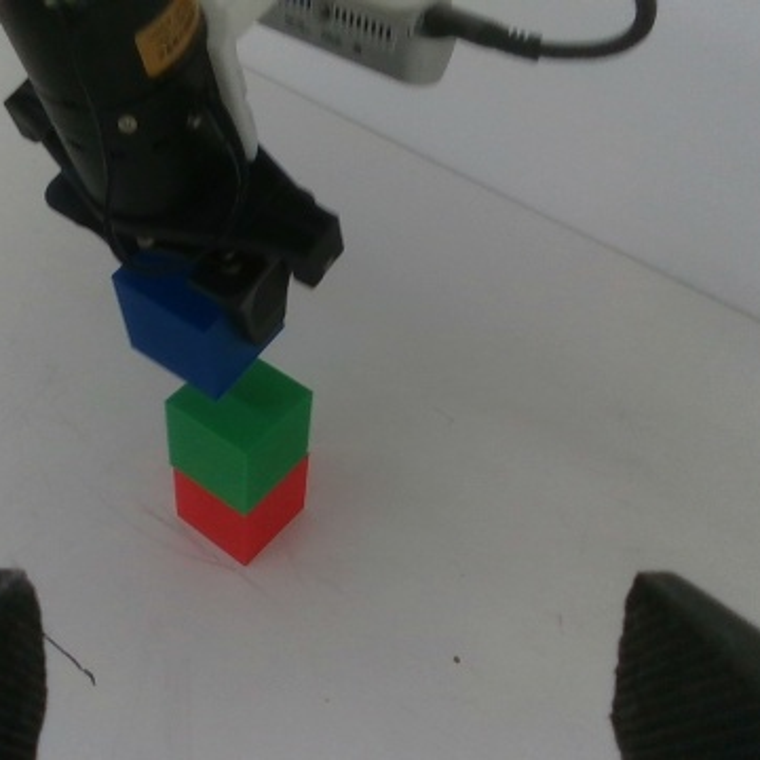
> Which way does the green cube at column 239, row 433 need to move, left or right, to be horizontally centred in the photo?
1: right 2: left
1
> Is the width of the green cube at column 239, row 433 larger than 4 cm?
1: Yes 2: No
1
